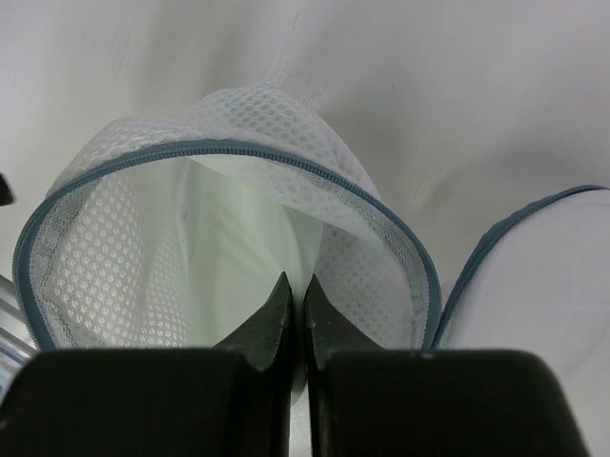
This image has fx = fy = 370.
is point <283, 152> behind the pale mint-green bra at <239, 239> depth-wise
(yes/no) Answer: No.
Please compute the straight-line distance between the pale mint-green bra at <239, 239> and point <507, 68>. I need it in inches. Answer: 7.2 inches.
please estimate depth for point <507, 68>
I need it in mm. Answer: 212 millimeters.
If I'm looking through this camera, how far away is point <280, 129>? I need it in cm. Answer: 13.6 centimeters.
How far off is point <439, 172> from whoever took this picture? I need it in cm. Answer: 23.4 centimeters.
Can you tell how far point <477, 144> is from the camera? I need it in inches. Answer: 8.9 inches.
